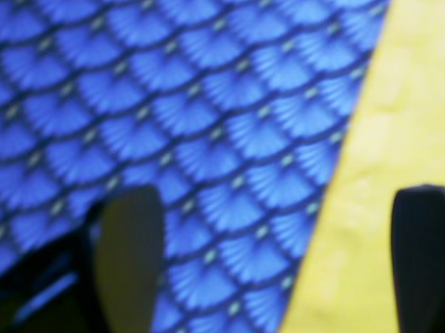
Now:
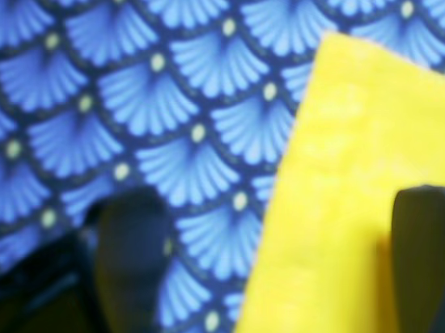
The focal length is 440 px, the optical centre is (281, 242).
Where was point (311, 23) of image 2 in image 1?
out of view
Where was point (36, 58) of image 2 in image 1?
out of view
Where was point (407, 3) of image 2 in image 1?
out of view
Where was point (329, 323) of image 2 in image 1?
[429, 77]
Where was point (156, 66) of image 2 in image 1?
out of view
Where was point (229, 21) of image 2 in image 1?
out of view
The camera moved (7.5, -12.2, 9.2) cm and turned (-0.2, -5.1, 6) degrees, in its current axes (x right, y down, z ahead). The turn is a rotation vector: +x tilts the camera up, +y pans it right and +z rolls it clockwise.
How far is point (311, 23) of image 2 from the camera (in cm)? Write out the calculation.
In image 1: out of view, so can't triangulate
Estimated depth ≈ 15.1 cm
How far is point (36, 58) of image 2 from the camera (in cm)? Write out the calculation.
In image 1: out of view, so can't triangulate
Estimated depth ≈ 15.1 cm
